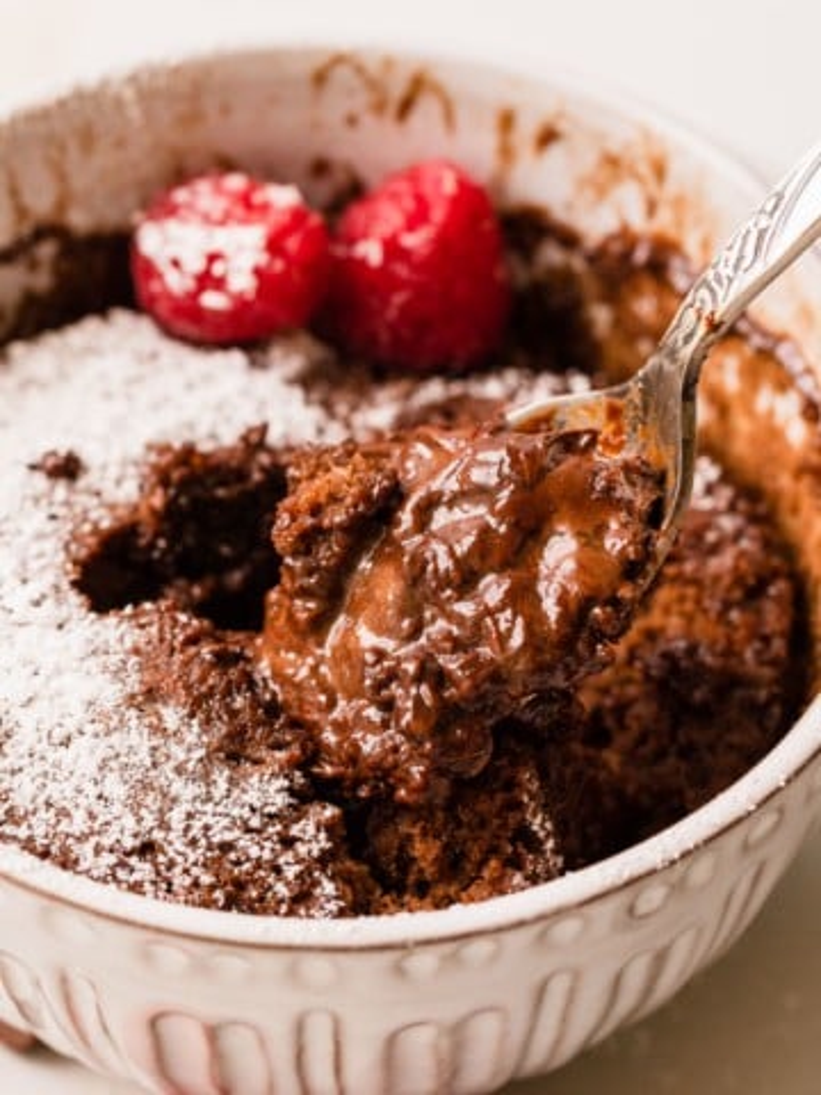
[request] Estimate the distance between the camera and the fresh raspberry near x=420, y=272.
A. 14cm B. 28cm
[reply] B. 28cm
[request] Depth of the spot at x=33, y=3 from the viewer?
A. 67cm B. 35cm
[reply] B. 35cm
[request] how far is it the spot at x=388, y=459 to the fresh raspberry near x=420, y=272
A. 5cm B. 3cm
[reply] A. 5cm
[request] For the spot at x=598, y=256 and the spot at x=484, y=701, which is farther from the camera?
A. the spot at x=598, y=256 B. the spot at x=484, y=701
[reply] A. the spot at x=598, y=256
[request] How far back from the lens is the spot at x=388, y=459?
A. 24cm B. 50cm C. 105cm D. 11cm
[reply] A. 24cm
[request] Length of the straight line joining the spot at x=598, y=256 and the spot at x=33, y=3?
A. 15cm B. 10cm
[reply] B. 10cm
